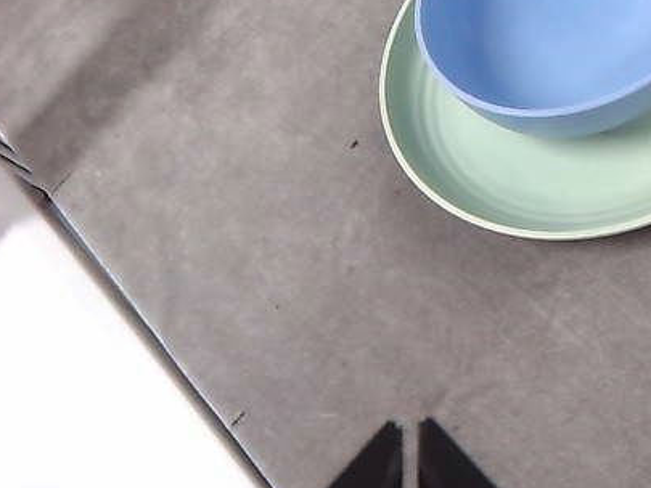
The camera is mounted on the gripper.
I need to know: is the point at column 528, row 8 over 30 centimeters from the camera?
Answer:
yes
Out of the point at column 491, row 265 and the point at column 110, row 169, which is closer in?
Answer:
the point at column 491, row 265
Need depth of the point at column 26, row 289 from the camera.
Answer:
approx. 47.3 centimeters
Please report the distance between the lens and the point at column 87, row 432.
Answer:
approx. 40.8 centimeters
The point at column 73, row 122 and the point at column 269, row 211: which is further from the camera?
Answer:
the point at column 73, row 122
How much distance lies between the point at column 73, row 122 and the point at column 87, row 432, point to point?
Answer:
approx. 21.8 centimeters
